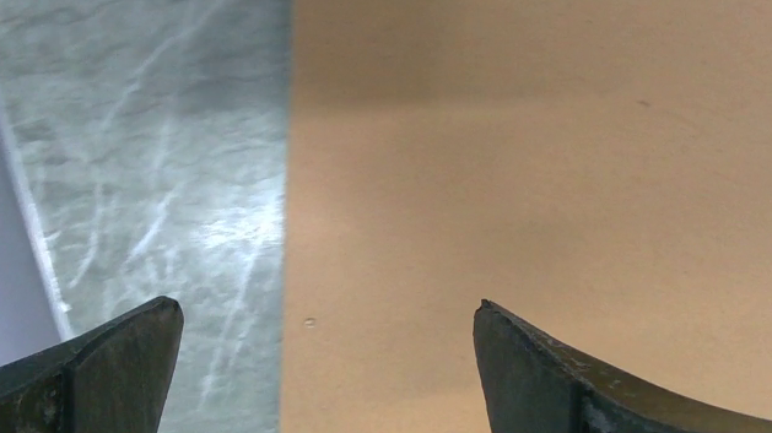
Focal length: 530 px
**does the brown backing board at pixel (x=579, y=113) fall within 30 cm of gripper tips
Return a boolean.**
True

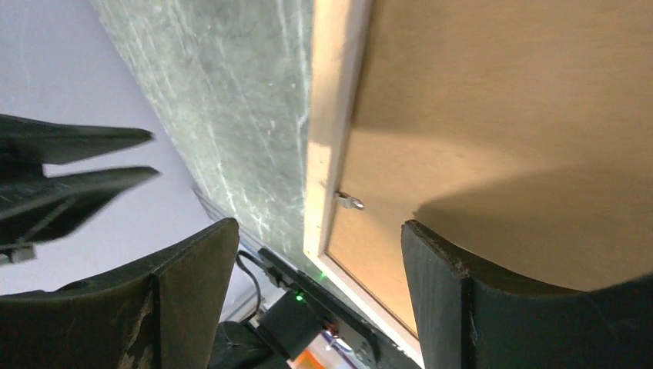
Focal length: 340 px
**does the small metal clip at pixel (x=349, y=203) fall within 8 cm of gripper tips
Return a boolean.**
True

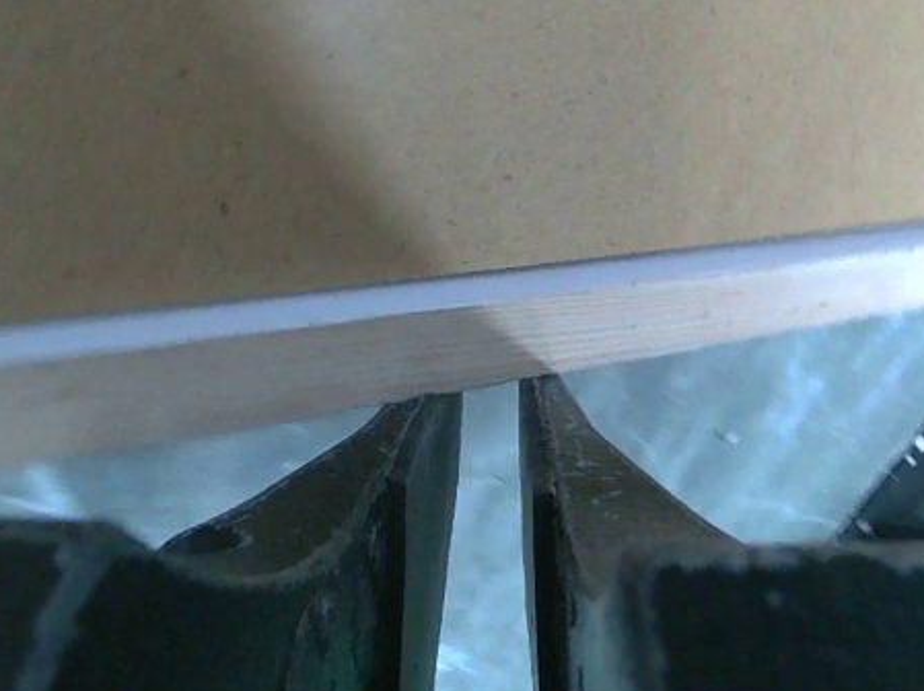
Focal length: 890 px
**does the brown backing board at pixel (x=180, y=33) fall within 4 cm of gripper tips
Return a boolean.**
False

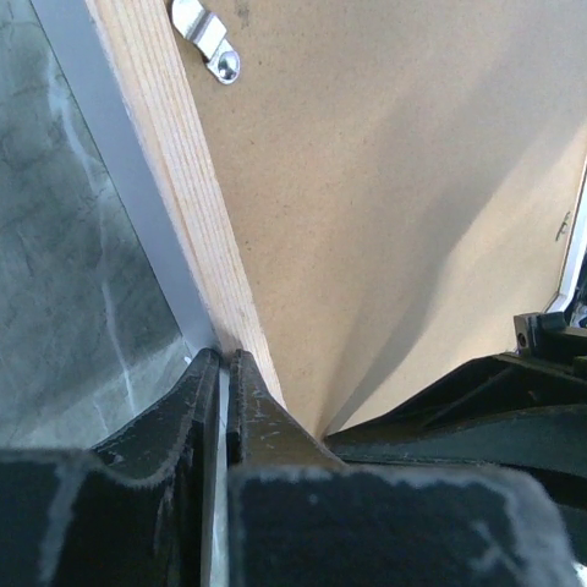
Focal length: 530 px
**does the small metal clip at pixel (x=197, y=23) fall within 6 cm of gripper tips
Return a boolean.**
False

